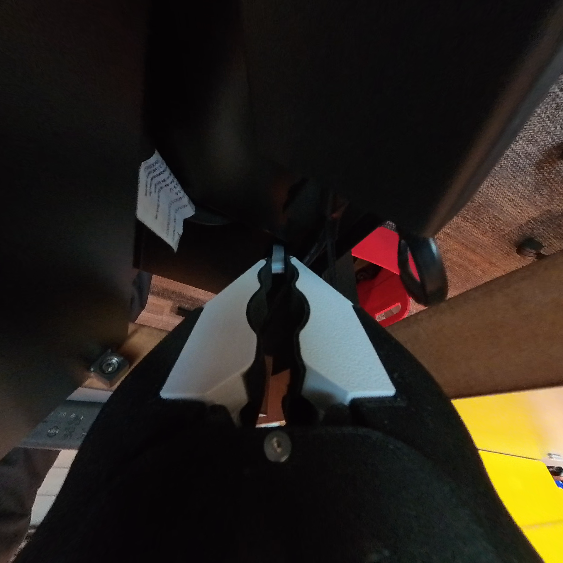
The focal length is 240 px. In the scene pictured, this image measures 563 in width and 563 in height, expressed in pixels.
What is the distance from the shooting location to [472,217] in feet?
2.737

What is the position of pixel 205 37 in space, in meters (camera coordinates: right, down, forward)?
(-0.025, -0.081, 0.078)

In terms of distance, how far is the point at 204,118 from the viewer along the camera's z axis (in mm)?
97

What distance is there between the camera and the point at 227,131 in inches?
3.95

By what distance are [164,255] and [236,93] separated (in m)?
0.121

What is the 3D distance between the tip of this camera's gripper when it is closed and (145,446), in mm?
115

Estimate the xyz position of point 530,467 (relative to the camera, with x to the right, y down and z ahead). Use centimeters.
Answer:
(27.1, 20.3, 25.8)

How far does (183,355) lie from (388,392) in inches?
2.43

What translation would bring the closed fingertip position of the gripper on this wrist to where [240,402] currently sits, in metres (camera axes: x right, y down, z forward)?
(-0.011, 0.050, -0.082)

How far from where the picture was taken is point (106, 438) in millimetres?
55

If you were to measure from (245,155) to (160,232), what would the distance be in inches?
2.09

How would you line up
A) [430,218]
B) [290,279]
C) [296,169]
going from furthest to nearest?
[290,279], [296,169], [430,218]

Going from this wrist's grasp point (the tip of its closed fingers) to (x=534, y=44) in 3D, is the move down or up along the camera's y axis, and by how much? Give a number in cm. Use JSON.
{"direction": "up", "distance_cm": 1.9}

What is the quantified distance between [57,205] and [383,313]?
0.939m

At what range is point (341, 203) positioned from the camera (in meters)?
0.106

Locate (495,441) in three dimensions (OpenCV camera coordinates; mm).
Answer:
(148, 110, 163)

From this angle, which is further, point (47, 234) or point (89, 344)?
point (89, 344)

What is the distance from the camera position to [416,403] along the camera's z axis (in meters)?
0.062

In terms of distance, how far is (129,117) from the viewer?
0.156 ft

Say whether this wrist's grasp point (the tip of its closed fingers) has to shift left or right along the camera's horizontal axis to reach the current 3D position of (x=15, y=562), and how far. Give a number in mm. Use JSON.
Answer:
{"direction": "left", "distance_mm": 42}

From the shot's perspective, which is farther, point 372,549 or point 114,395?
point 114,395

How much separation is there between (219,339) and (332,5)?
0.281 ft

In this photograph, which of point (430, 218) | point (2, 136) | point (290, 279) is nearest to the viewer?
point (2, 136)

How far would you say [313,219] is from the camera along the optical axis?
0.435 feet

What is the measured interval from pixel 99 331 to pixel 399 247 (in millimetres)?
136

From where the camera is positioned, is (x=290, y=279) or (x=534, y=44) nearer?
(x=534, y=44)

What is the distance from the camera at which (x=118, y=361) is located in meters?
0.097
